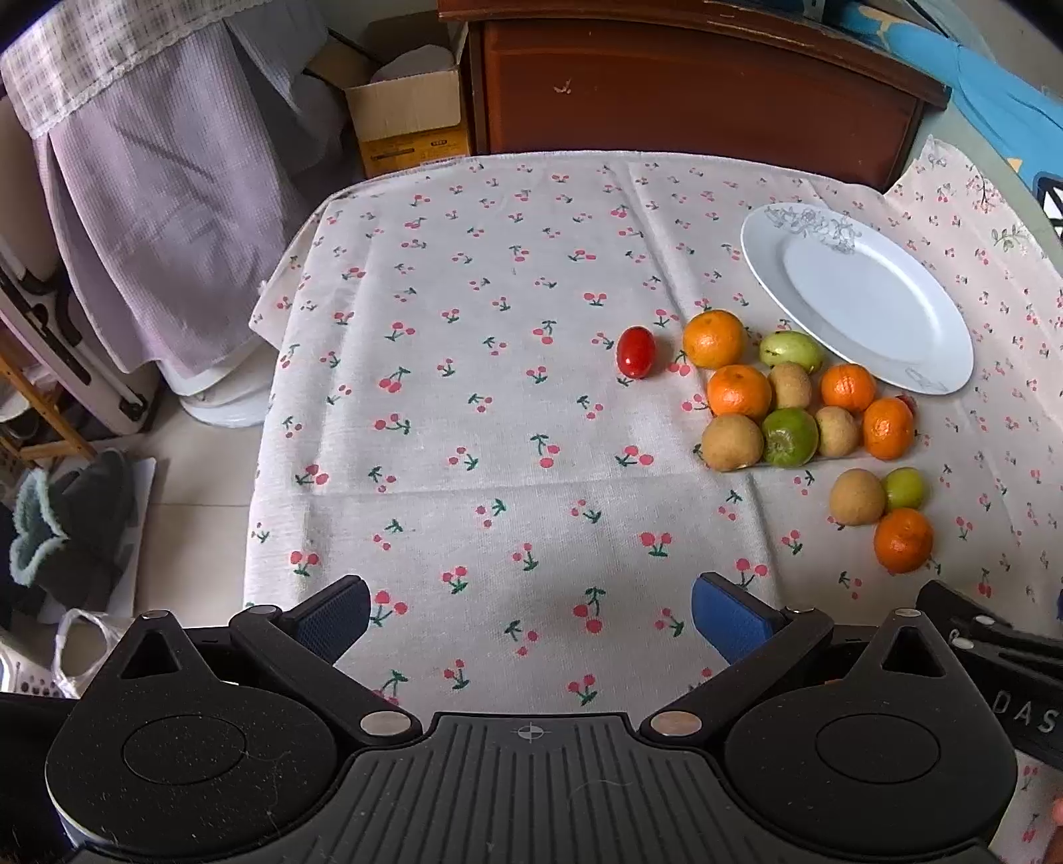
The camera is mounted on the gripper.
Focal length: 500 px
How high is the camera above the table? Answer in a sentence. It's 196 millimetres up.
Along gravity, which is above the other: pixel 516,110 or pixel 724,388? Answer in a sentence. It's pixel 516,110.
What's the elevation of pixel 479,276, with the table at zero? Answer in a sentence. It's 0 millimetres up.
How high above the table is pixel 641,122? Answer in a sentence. It's 40 millimetres up.
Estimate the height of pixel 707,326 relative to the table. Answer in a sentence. Its height is 23 millimetres.
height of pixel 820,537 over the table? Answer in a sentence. Its height is 0 millimetres.
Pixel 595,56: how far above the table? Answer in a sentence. Its height is 104 millimetres.
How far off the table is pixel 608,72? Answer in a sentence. It's 88 millimetres up.
